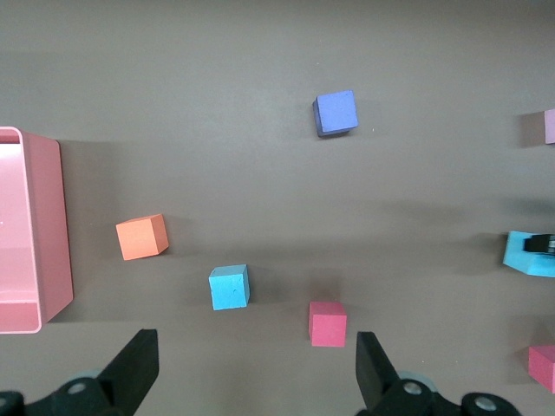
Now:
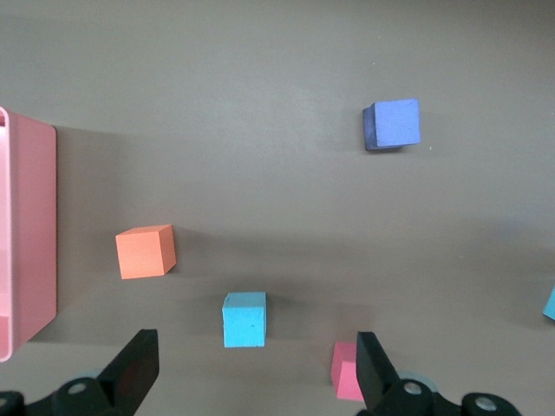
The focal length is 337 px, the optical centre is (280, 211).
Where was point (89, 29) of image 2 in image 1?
[79, 58]
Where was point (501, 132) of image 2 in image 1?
[431, 111]
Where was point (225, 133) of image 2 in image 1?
[199, 133]
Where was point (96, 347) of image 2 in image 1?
[109, 323]
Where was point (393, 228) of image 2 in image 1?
[348, 200]
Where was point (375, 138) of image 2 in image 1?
[321, 125]
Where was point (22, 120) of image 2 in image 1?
[32, 138]
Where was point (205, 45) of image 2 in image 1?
[176, 61]
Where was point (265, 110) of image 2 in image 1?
[231, 111]
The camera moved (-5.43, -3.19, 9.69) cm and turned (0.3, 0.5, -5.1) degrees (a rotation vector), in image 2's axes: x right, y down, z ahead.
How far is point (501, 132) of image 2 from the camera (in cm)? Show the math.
Match in image 1: (431, 111)
Lens distortion: small
Without the rotation = (431, 111) rotated by (-0.3, -0.5, 5.1) degrees = (435, 127)
Disparity in x = 435 − 501 = -66 px
Pixels from centre = 435 − 280 = 155 px
Depth = (focal length × move right − pixels from centre × move ahead) ÷ disparity = (337 × (-5.43) − 155 × 9.69) ÷ (-66) = (-1829.91 − 1501.95) ÷ (-66) = -3331.86 ÷ (-66) = 50.5 cm
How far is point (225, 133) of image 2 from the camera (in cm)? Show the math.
Match in image 1: (199, 133)
Lens distortion: small
Without the rotation = (199, 133) rotated by (-0.3, -0.5, 5.1) degrees = (203, 128)
Disparity in x = 203 − 225 = -22 px
Pixels from centre = 203 − 280 = -77 px
Depth = (focal length × move right − pixels from centre × move ahead) ÷ disparity = (337 × (-5.43) − (-77) × 9.69) ÷ (-22) = (-1829.91 − (-746.13)) ÷ (-22) = -1083.78 ÷ (-22) = 49.3 cm
